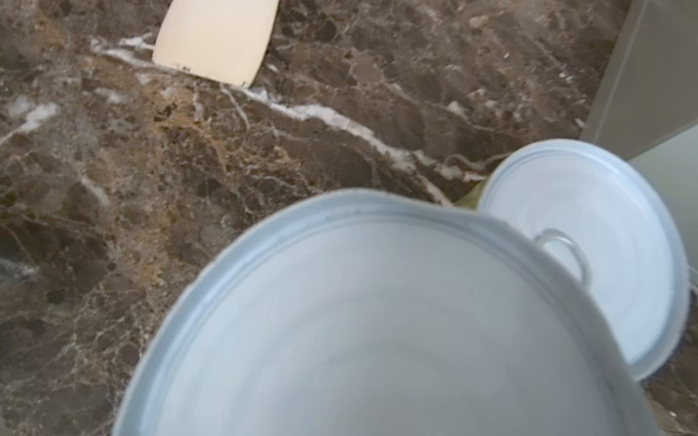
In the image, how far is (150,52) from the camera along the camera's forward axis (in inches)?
8.23

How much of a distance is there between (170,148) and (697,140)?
0.205 meters

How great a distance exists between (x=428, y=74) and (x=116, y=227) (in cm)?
15.8

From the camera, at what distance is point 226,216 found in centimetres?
19.8

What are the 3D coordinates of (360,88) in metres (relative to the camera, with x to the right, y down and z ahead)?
(0.006, -0.061, 0.216)

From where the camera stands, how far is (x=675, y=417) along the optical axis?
0.198 metres

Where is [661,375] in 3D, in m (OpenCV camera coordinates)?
(0.141, 0.066, 0.201)

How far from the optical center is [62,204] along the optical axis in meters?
0.193

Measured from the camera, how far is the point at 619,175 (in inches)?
5.87

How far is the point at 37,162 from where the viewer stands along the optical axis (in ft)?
0.640

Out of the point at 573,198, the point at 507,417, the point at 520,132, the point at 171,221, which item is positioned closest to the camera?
the point at 507,417

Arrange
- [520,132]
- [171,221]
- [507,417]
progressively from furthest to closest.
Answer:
[520,132], [171,221], [507,417]

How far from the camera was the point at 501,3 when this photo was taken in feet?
0.769

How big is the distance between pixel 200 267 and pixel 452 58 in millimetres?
155

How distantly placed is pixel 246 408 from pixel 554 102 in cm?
21.5

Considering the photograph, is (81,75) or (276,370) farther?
(81,75)

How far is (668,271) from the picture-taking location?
145 mm

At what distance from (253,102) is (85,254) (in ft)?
0.296

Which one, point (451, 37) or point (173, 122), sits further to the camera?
point (451, 37)

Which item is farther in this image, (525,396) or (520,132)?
(520,132)

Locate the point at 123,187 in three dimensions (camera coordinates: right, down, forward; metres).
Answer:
(-0.095, -0.014, 0.196)

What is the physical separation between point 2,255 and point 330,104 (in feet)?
0.472

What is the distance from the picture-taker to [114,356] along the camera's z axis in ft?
0.602
